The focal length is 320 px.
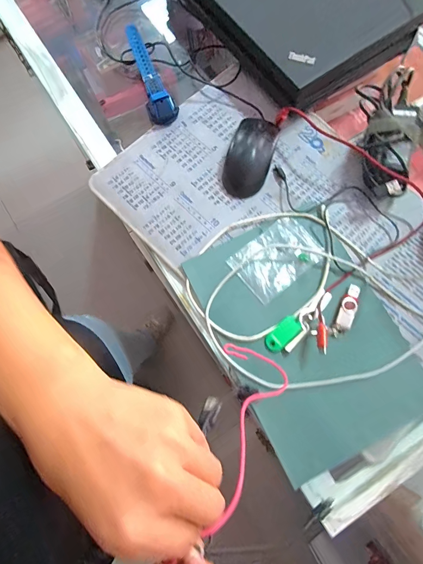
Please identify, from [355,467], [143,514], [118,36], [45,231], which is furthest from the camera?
[45,231]

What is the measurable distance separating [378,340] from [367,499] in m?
0.164

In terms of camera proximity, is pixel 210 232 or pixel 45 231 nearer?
pixel 210 232

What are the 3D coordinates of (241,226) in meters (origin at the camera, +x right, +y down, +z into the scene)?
(0.037, -0.069, 0.402)

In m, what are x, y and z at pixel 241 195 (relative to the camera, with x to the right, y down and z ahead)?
(0.039, -0.113, 0.416)

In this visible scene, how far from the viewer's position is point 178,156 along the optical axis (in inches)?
17.03

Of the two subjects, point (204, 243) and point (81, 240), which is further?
point (81, 240)

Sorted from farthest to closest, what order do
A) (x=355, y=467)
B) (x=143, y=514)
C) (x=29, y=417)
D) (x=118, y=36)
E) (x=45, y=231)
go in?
(x=45, y=231), (x=118, y=36), (x=355, y=467), (x=29, y=417), (x=143, y=514)

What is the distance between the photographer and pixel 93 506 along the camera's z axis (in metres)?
0.133

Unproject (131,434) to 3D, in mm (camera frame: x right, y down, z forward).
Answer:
(-38, 72, 151)

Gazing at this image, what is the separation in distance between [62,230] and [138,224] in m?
1.346

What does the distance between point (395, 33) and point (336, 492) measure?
0.548 metres

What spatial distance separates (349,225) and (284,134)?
0.502 feet

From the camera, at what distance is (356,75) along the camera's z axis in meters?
0.435

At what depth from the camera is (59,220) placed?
5.147 ft

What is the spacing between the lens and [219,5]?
445 mm

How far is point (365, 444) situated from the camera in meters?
0.337

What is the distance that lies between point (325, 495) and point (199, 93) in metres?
0.526

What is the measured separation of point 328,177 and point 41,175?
1754mm

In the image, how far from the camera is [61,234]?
1.579 metres

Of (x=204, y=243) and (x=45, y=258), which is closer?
(x=204, y=243)

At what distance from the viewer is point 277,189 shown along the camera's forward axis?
16.38 inches

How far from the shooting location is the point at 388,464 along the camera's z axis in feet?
1.098
